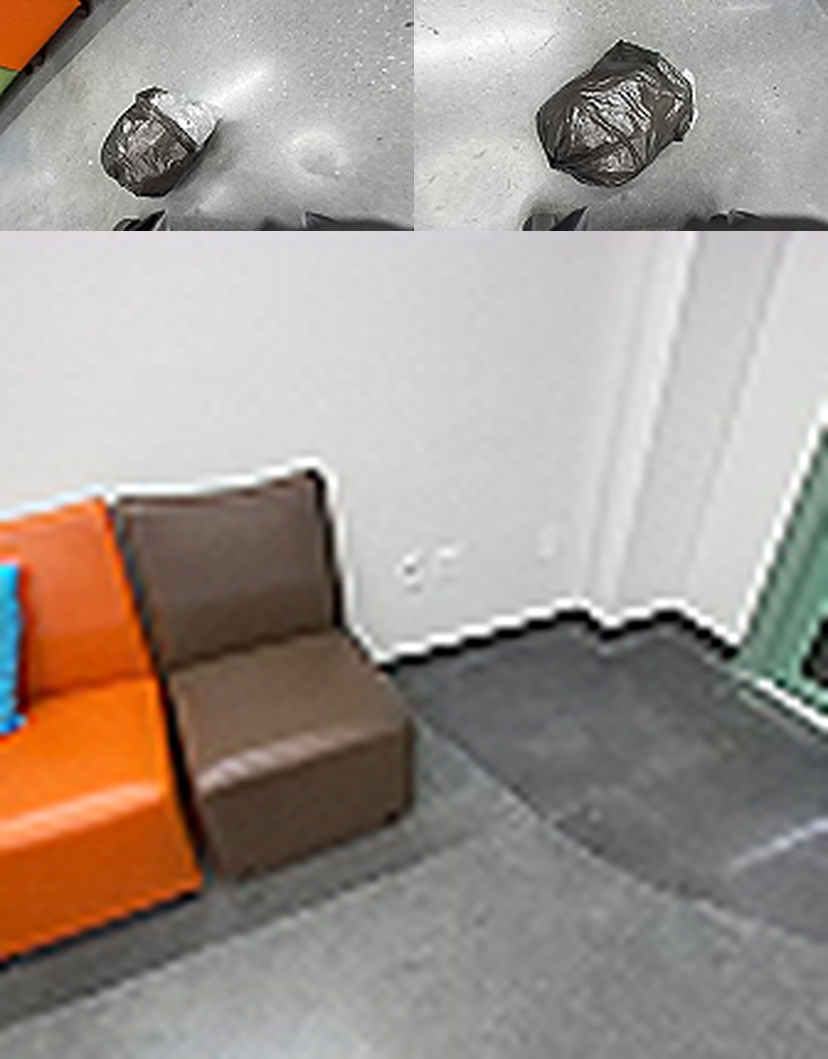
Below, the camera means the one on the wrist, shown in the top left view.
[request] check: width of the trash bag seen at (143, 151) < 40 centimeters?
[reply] yes
